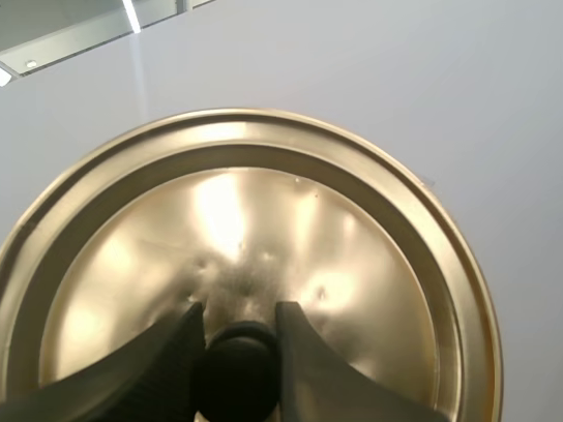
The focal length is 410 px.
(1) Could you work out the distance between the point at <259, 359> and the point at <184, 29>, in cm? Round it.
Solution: 33 centimetres
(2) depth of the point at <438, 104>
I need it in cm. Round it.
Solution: It's roughly 34 centimetres from the lens.
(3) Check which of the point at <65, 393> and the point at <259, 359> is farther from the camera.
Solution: The more distant is the point at <259, 359>.
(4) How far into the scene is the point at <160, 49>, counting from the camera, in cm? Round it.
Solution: The depth is 35 centimetres.
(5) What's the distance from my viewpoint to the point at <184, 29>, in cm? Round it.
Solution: 36 centimetres or so.
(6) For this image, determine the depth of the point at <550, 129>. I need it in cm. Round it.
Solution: Roughly 34 centimetres.
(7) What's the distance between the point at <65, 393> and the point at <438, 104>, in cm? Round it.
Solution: 34 centimetres
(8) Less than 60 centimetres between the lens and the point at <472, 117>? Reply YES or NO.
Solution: YES
